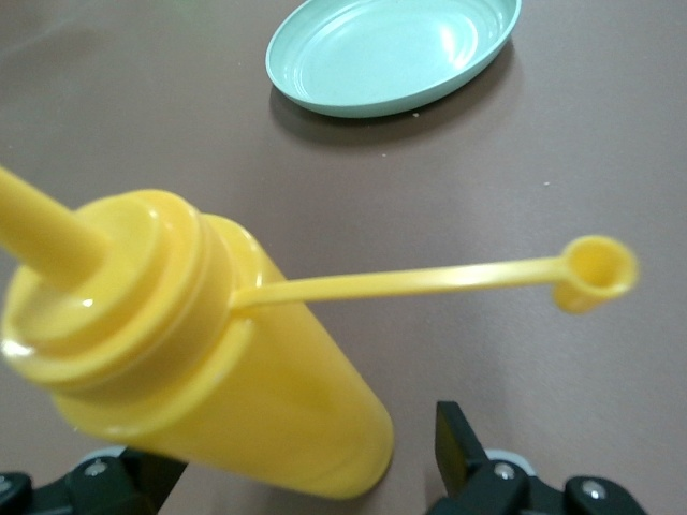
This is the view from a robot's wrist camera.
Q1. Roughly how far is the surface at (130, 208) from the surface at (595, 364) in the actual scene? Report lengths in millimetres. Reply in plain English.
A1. Straight line: 185 mm.

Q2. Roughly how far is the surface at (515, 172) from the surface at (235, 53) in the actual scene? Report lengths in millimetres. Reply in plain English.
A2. Straight line: 316 mm.

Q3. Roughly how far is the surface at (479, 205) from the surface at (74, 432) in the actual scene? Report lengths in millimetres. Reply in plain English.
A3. Straight line: 260 mm.

